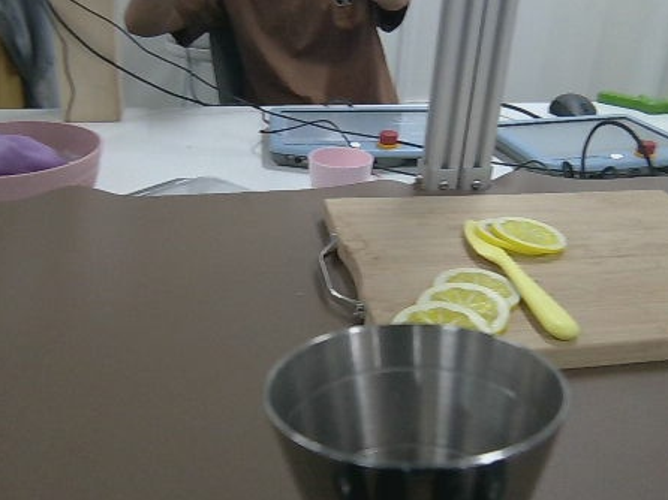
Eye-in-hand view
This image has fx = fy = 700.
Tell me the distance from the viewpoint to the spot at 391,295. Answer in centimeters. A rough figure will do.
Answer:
45cm
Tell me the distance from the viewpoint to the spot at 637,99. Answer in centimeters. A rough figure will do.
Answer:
140cm
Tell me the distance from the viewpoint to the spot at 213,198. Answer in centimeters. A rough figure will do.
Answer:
63cm
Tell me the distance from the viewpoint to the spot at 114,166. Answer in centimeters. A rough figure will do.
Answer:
97cm
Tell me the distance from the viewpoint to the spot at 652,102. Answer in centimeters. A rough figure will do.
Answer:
138cm
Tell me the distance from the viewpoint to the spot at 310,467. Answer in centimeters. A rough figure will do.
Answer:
15cm
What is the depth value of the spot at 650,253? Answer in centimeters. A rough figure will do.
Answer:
53cm
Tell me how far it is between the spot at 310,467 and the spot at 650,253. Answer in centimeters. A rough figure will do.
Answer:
45cm
